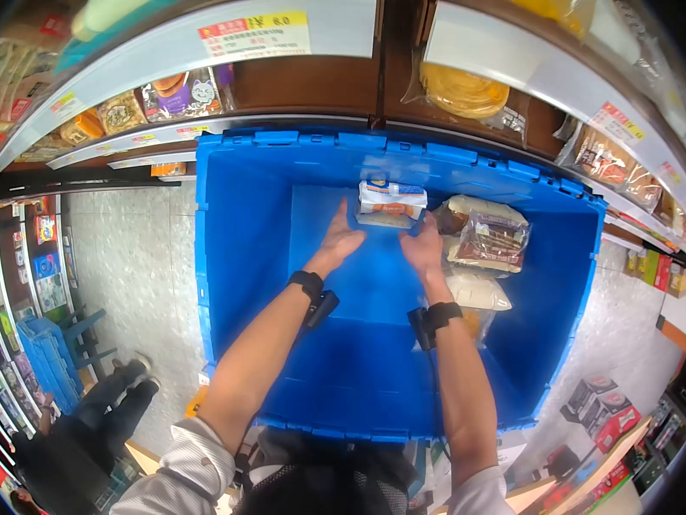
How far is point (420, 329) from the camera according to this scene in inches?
15.29

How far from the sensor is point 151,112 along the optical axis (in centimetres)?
25.2

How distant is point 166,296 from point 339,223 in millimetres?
1272

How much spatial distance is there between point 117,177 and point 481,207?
1.289 meters

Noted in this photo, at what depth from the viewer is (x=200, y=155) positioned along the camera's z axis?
0.272 m

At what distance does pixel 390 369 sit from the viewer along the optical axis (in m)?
0.496

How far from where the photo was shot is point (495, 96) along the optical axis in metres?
0.236

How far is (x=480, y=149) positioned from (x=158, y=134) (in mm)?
474

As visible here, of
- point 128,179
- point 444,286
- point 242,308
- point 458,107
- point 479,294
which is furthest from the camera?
point 128,179

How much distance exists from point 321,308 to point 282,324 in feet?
0.313

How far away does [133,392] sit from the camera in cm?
144.1

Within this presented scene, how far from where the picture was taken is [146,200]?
43.61 inches

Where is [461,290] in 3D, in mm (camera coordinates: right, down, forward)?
(238, 64, 488)

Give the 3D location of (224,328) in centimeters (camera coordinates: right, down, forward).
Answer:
(-18.0, 10.8, 36.4)

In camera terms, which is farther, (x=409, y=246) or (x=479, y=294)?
(x=479, y=294)

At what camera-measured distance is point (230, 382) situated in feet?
0.815

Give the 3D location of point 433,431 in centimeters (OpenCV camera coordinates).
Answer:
(15.0, 27.8, 33.7)

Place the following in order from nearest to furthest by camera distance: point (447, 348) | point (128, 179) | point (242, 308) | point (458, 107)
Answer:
point (458, 107), point (447, 348), point (242, 308), point (128, 179)

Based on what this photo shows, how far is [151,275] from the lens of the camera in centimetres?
119.5

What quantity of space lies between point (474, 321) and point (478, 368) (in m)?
0.270

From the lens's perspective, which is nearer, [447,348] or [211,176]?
[211,176]

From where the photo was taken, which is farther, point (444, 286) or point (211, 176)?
point (444, 286)

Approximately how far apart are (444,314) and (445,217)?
241 mm
